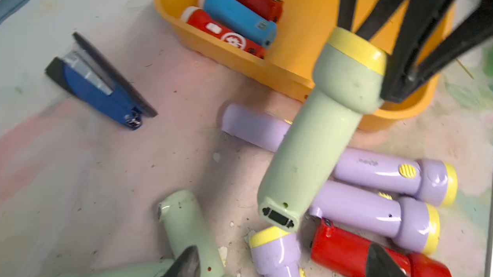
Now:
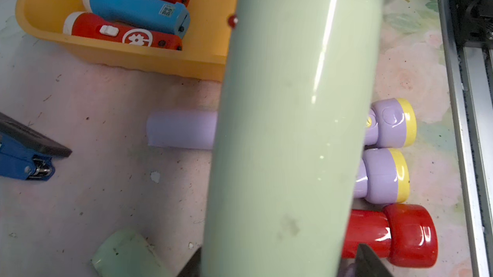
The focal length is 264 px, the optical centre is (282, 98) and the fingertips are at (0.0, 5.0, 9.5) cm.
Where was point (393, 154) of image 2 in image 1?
[429, 209]
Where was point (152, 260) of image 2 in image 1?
[202, 224]
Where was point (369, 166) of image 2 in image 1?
[404, 212]
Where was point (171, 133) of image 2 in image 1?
[242, 126]
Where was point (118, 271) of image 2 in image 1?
[178, 221]
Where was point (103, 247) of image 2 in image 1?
[171, 198]
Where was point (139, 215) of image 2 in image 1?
[196, 184]
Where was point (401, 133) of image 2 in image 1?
[440, 193]
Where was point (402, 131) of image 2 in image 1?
[442, 192]
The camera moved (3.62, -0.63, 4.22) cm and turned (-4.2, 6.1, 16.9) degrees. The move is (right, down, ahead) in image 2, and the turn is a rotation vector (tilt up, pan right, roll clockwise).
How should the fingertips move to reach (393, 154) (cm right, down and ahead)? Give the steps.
In image 1: (429, 209)
Lens distortion: small, but non-square pixels can throw off triangulation
Depth by eye ≈ 22.7 cm
Right of the camera ≈ 9.5 cm
Down from the camera ≈ 4.5 cm
Offset = (right, down, depth) - fingertips = (9.5, 4.5, 22.7) - (0.0, 5.0, 9.5) = (9.5, -0.5, 13.2) cm
Between the fingers? no
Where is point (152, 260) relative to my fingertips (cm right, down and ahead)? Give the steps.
In image 1: (202, 224)
Lens distortion: small
Without the rotation = (202, 224) rotated by (4.2, -6.1, -16.9) degrees = (212, 226)
Parallax in x = 212 - 152 = 60 px
Pixels from centre = 212 - 282 = -70 px
Depth = (focal length × move right - pixels from centre × move ahead) / parallax = (264 × 3.62 - (-70) × 4.22) / 60 = (955.68 - (-295.4)) / 60 = 1251.08 / 60 = 20.9 cm
Right of the camera ≈ -10.2 cm
Down from the camera ≈ 12.0 cm
Offset = (right, down, depth) - fingertips = (-10.2, 12.0, 20.9) - (0.0, 5.0, 9.5) = (-10.2, 7.0, 11.4) cm
Between the fingers? no
